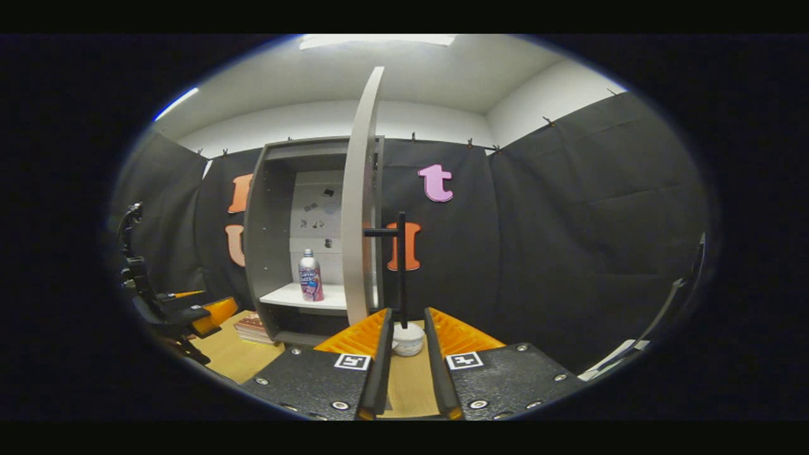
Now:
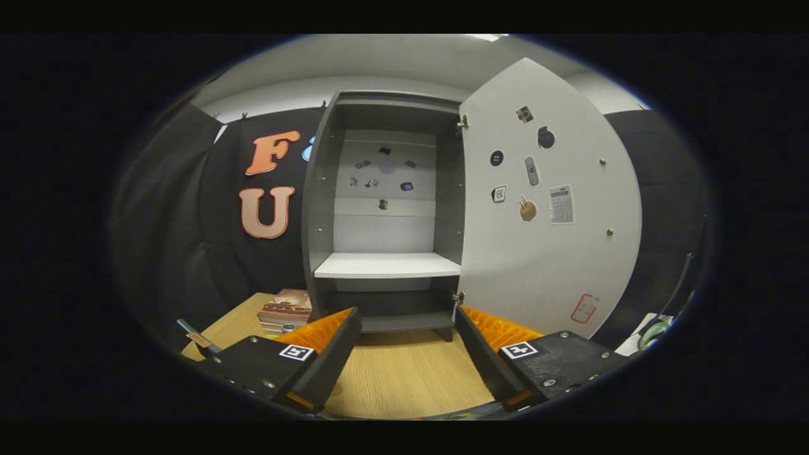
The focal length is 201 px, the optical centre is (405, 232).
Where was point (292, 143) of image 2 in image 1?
hidden
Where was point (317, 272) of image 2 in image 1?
[262, 298]
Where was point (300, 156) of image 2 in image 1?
hidden
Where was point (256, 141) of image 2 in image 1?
[235, 180]
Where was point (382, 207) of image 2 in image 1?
[327, 246]
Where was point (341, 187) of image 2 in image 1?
[294, 228]
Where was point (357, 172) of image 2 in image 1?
[306, 214]
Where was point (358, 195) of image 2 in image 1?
[308, 235]
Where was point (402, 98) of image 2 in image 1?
[322, 147]
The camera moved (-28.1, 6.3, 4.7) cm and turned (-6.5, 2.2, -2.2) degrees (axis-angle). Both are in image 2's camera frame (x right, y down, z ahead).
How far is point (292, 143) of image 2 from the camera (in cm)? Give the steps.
In image 1: hidden, so can't triangulate
Depth ≈ 83.4 cm
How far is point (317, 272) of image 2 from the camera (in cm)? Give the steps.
In image 1: (262, 298)
Lens distortion: too large to triangulate
Depth ≈ 47.7 cm
